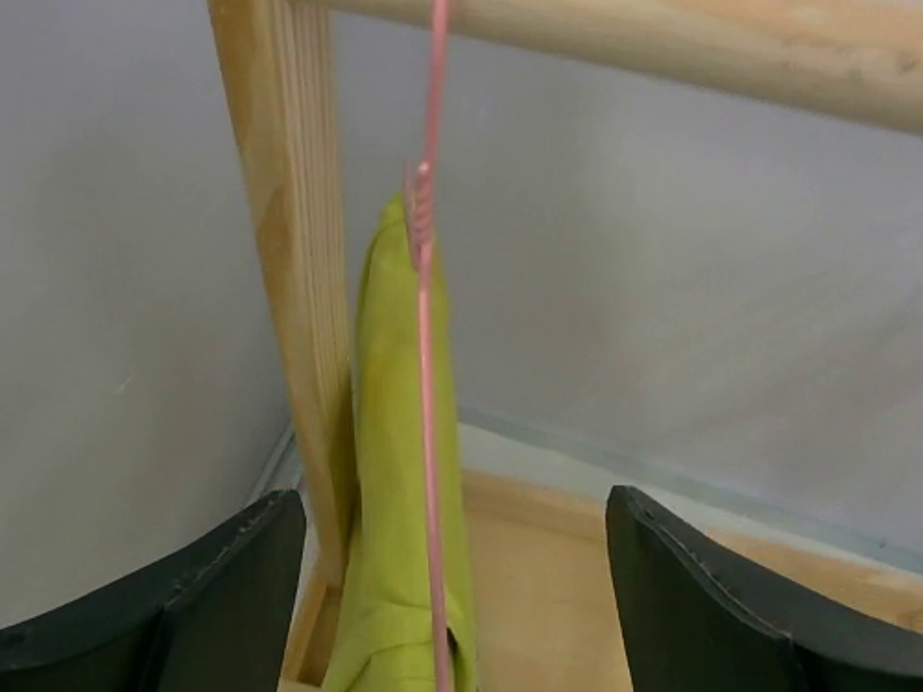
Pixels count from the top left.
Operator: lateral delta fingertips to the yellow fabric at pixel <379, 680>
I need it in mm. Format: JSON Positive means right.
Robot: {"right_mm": -31}
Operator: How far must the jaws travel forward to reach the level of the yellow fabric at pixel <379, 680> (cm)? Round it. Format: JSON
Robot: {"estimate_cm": 3}
